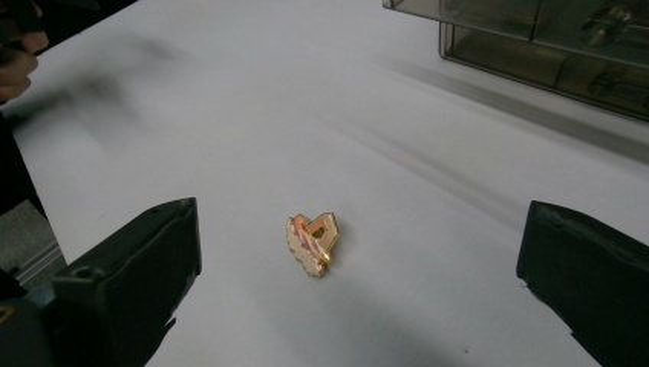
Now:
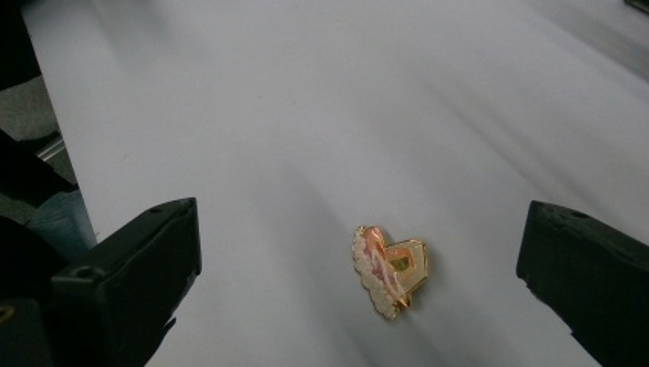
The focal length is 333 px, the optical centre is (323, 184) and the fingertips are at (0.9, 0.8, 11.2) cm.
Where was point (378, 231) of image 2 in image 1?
[301, 216]
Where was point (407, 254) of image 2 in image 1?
[322, 223]
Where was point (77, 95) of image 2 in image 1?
[61, 182]
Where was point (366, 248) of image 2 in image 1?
[295, 231]
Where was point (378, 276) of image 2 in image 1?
[306, 247]
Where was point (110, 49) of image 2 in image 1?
[91, 144]
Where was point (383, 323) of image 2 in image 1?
[314, 282]
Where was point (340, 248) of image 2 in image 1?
[274, 241]
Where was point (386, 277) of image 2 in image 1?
[311, 246]
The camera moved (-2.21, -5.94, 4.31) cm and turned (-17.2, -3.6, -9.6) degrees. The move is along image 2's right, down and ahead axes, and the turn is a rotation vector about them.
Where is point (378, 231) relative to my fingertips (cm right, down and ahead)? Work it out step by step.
Match in image 1: (301, 216)
Lens distortion: small
Corrected for the turn = (301, 216) rotated by (17.2, 3.6, 9.6) degrees = (325, 113)
Parallax in y = 113 − 231 = -118 px
Pixels from centre = 113 − 184 = -71 px
Depth = (focal length × move down − pixels from centre × move ahead) ÷ parallax = (333 × (-5.94) − (-71) × 4.31) ÷ (-118) = (-1978.02 − (-306.01)) ÷ (-118) = -1672.01 ÷ (-118) = 14.2 cm
Right of the camera = (x − centre x) × depth ÷ focal length = (378 − 323) × 14.2 ÷ 333 = 2.3 cm
Down from the camera = (y − centre y) × depth ÷ focal length = (231 − 184) × 14.2 ÷ 333 = 2.0 cm
From the fingertips = (right, down, depth) − fingertips = (2.3, 2.0, 14.2) − (0.9, 0.8, 11.2) = (1.4, 1.2, 3.0) cm
Would the fingertips close on that exact spot? no
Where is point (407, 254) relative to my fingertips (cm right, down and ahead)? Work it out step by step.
Match in image 1: (322, 223)
Lens distortion: small
Corrected for the turn = (322, 223) rotated by (17.2, 3.6, 9.6) degrees = (345, 124)
Parallax in y = 124 − 254 = -130 px
Pixels from centre = 124 − 184 = -60 px
Depth = (focal length × move down − pixels from centre × move ahead) ÷ parallax = (333 × (-5.94) − (-60) × 4.31) ÷ (-130) = (-1978.02 − (-258.6)) ÷ (-130) = -1719.42 ÷ (-130) = 13.2 cm
Right of the camera = (x − centre x) × depth ÷ focal length = (407 − 323) × 13.2 ÷ 333 = 3.3 cm
Down from the camera = (y − centre y) × depth ÷ focal length = (254 − 184) × 13.2 ÷ 333 = 2.8 cm
From the fingertips = (right, down, depth) − fingertips = (3.3, 2.8, 13.2) − (0.9, 0.8, 11.2) = (2.4, 2.0, 2.0) cm
Would the fingertips close on that exact spot? no
